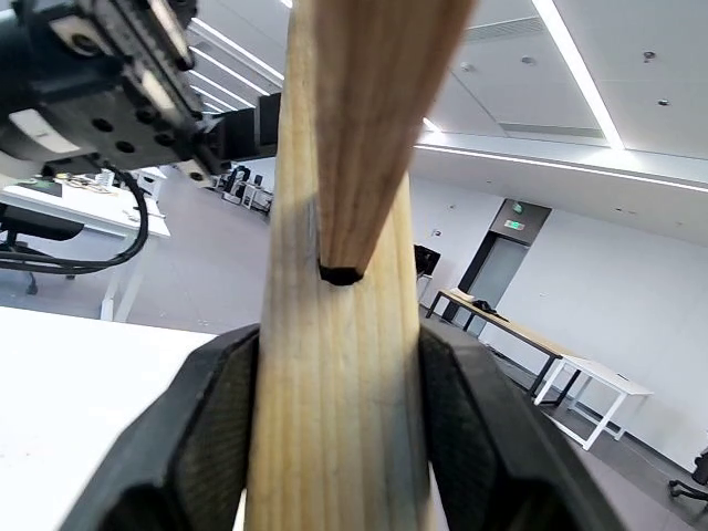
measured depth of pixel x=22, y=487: 13.1 in
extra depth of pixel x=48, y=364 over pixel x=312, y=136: 15.4 in
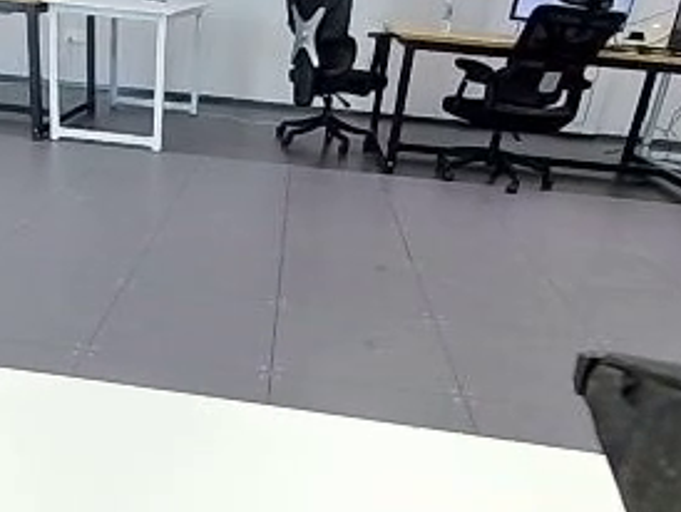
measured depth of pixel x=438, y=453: 13.4 in
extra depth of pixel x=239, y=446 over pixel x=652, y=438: 9.3 in
